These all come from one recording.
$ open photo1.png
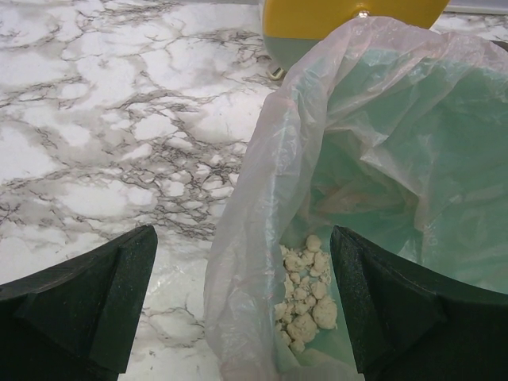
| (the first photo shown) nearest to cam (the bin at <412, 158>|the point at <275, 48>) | the bin at <412, 158> |
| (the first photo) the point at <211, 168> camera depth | 42 centimeters |
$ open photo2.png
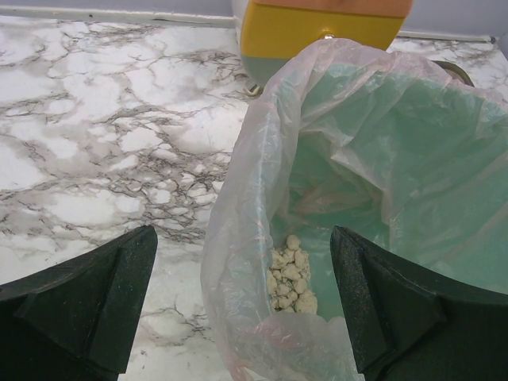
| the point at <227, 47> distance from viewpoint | 57 centimeters |
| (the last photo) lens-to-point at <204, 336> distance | 36 centimeters |
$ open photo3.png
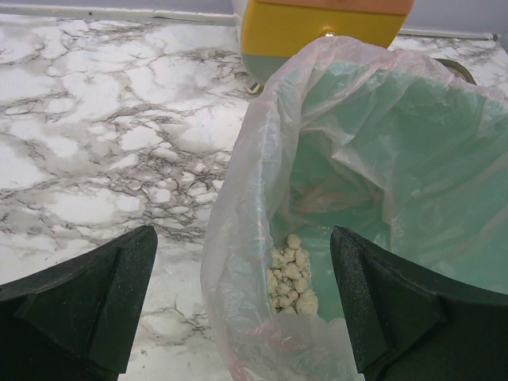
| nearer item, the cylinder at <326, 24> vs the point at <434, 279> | the point at <434, 279> |
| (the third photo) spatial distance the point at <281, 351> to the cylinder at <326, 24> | 40 centimeters |
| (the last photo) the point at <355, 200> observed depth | 37 centimeters |
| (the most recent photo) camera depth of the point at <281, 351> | 13 centimeters |
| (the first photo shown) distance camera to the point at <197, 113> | 45 centimeters |
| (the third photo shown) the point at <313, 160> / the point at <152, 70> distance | 36 centimeters |
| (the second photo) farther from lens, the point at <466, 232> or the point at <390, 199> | the point at <390, 199> |
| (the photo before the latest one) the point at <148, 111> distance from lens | 48 centimeters |
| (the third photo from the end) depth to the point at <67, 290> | 8 centimeters |
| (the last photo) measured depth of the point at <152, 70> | 51 centimeters |
